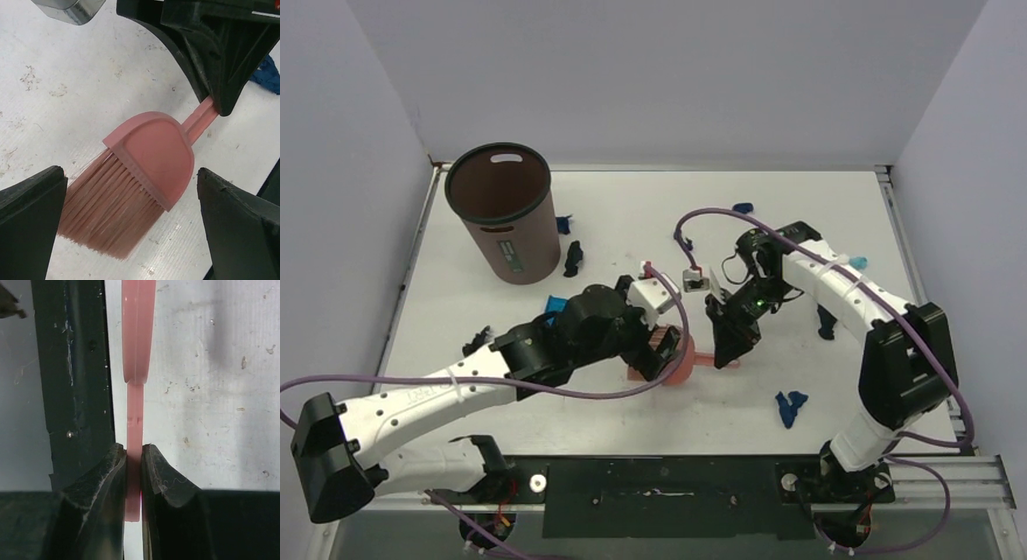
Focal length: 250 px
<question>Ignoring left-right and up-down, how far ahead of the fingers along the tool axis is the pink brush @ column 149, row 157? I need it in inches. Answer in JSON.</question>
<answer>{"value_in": 0.9}</answer>
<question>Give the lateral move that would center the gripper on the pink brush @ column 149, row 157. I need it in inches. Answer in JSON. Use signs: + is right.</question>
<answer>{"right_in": 0.5}</answer>
